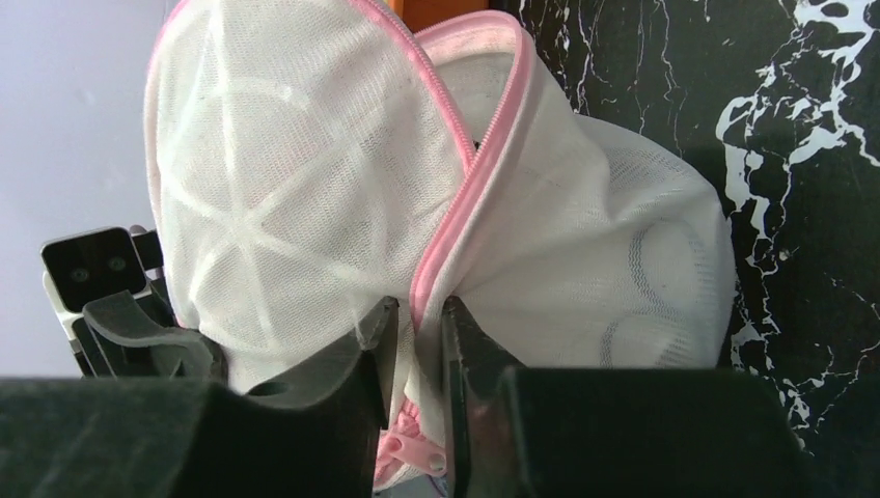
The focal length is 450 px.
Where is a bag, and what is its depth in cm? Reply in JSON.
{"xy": [331, 196], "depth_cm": 13.7}
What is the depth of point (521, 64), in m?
0.124
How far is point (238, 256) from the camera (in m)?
0.147
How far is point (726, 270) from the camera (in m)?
0.175
